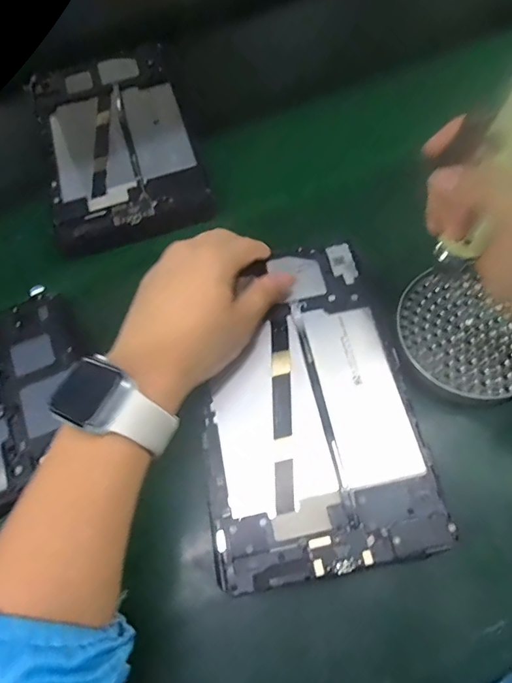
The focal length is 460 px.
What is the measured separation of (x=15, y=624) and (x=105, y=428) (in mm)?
93

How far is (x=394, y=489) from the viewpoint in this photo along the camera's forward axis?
0.992 feet

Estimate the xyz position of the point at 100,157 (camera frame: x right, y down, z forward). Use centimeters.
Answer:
(-15.3, -18.1, 44.7)

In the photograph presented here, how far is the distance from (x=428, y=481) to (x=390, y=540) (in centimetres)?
4.6

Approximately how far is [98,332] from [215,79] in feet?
1.67

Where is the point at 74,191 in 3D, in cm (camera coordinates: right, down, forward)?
(-17.1, -14.1, 43.1)

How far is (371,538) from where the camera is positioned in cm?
29.2

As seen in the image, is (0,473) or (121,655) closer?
(121,655)

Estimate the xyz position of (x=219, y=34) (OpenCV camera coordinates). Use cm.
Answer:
(-5.3, -43.8, 65.0)

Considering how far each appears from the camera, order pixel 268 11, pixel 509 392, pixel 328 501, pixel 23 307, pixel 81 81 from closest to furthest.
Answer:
pixel 328 501 → pixel 509 392 → pixel 23 307 → pixel 81 81 → pixel 268 11

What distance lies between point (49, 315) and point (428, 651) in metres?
0.36

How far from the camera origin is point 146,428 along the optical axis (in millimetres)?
250

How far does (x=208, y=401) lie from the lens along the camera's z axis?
1.109ft

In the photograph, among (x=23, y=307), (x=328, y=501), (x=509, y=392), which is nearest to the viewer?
(x=328, y=501)

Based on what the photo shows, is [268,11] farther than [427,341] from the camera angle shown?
Yes

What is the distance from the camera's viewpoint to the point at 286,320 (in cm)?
36.1

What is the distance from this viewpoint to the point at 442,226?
287 millimetres

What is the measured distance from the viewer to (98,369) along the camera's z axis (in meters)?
0.26

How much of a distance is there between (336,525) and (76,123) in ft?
1.48

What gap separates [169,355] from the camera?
26.9 centimetres

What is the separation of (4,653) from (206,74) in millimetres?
724

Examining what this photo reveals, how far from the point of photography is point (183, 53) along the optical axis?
26.06 inches
